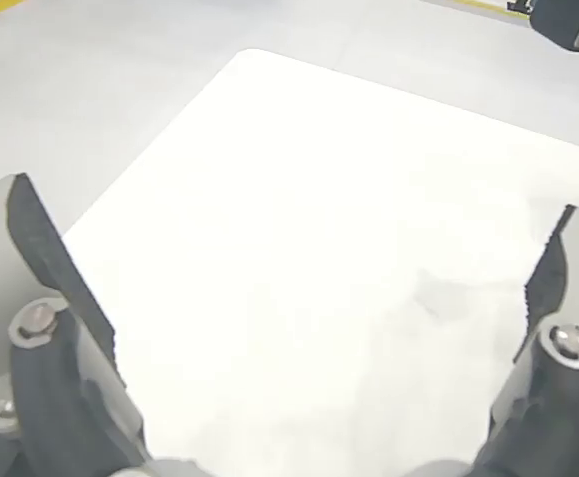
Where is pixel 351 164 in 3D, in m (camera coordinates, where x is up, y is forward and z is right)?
(0.079, 0.506, 0.066)

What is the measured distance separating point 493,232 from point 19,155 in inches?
51.74

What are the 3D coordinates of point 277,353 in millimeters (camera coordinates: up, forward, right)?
(-81, 349, -8)

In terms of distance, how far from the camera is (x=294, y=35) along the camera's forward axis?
2.071 metres

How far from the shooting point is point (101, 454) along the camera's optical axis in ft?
0.226

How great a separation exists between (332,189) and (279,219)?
0.071 metres

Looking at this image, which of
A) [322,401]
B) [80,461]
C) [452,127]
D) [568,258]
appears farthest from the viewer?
[452,127]

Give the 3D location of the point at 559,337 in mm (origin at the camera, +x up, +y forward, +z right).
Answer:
(-17, 82, 47)

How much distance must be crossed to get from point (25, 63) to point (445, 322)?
180.4 centimetres

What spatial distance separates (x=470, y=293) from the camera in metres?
0.409

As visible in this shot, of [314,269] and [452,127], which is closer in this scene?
[314,269]

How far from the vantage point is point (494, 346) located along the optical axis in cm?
37.6

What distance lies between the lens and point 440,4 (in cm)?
257.4

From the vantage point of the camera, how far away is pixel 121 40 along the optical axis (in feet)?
6.112

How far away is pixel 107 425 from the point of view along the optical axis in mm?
75

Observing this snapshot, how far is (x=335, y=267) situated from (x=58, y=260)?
1.064 feet

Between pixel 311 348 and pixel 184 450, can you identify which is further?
pixel 311 348

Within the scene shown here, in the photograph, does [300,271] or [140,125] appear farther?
[140,125]

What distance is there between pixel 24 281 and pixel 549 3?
223 mm

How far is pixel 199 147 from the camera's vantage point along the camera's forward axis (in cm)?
49.2

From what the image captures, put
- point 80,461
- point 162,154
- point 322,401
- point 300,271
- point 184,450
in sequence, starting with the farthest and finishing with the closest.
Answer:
point 162,154, point 300,271, point 322,401, point 184,450, point 80,461

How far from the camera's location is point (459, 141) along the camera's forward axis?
56.8 centimetres

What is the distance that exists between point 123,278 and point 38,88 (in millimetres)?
1497
